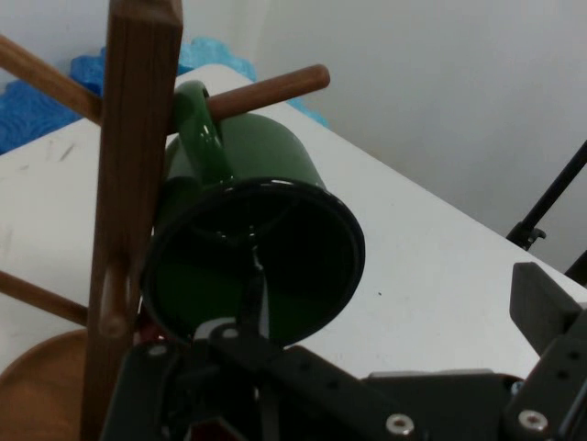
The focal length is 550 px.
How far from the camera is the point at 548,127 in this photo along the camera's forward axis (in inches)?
39.35

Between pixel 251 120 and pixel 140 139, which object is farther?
pixel 251 120

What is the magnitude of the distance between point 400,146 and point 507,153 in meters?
0.205

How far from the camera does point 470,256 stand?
61.1 centimetres

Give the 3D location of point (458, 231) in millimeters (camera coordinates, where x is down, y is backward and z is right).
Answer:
(14, -637, 188)

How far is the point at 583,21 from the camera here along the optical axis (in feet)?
2.904

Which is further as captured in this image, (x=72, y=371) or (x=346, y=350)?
(x=346, y=350)

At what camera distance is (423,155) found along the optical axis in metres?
1.130

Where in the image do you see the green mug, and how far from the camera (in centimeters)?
[266,247], 25.4 centimeters

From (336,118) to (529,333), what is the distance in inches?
40.11

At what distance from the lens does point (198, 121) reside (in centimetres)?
20.0

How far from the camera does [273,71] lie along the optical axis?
3.792 feet

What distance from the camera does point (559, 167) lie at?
103.2 centimetres

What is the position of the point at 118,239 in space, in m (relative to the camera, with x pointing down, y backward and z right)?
(0.008, -0.232, -0.073)

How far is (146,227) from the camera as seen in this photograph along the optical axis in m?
0.230

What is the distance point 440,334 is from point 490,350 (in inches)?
1.94

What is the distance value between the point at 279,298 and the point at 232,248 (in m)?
0.031

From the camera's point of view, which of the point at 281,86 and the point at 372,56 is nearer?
the point at 281,86
